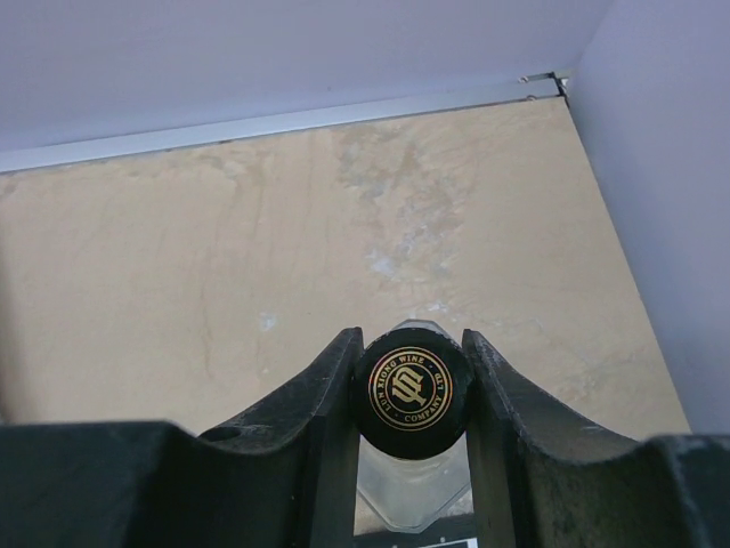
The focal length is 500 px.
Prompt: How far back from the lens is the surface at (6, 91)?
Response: Roughly 43.7 centimeters.

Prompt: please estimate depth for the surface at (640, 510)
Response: I'd estimate 2.9 centimeters.

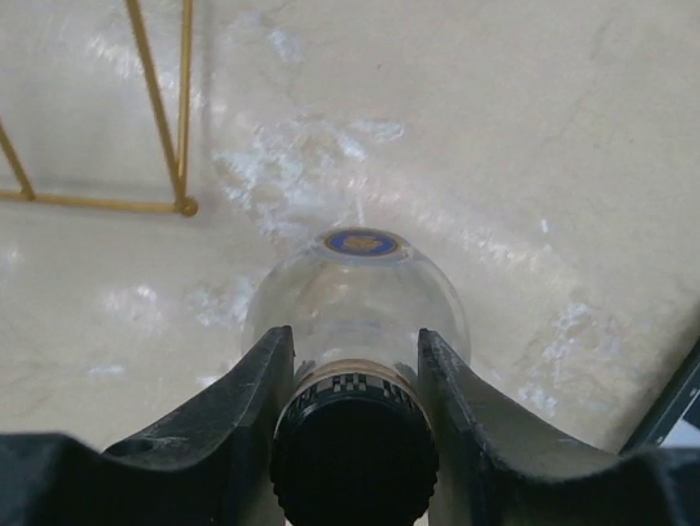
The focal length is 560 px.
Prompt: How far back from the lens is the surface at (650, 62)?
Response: Roughly 33.8 centimeters.

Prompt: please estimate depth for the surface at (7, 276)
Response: I'd estimate 34.5 centimeters.

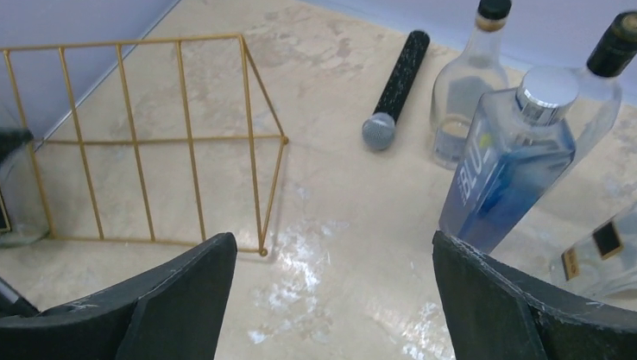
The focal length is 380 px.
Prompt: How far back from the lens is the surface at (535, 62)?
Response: Roughly 61.3 centimeters.

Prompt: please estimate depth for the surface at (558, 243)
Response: I'd estimate 47.5 centimeters.

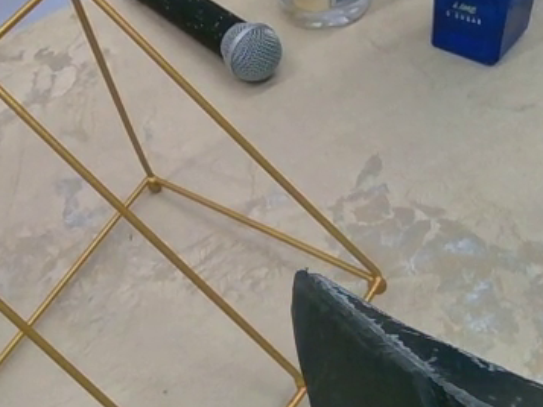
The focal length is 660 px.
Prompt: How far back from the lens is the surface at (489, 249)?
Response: Roughly 48.5 centimeters.

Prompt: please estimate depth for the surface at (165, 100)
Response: I'd estimate 59.2 centimeters.

